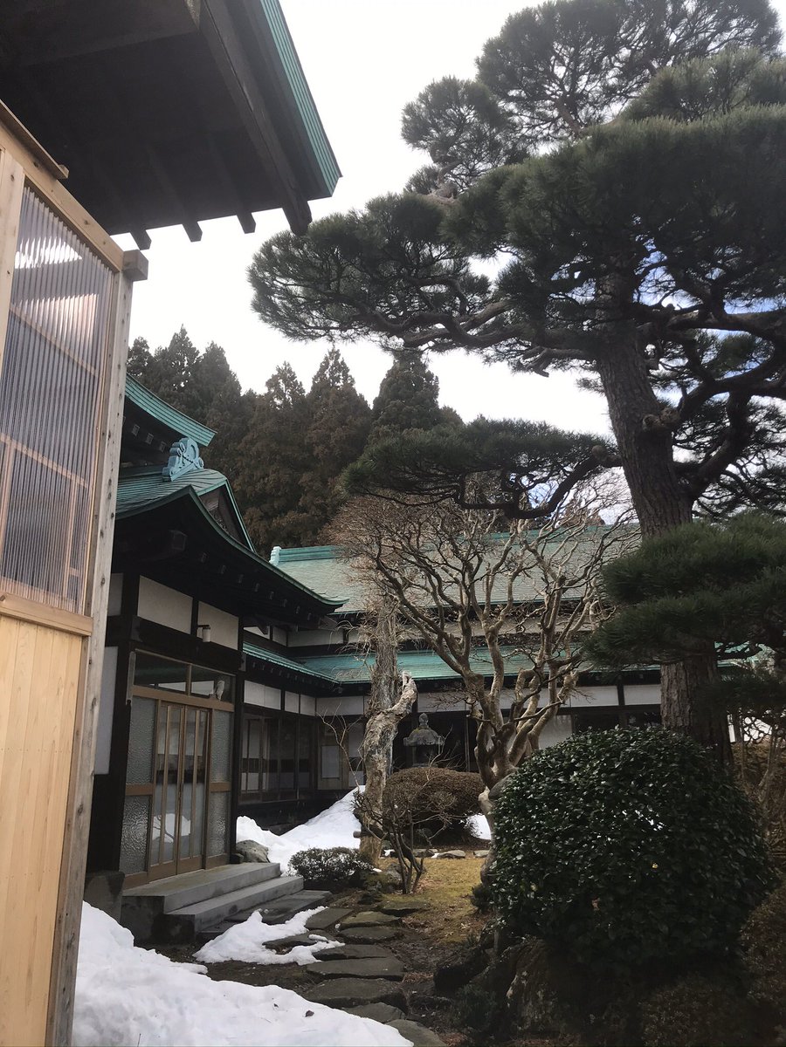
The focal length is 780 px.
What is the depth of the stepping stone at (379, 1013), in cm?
460.9
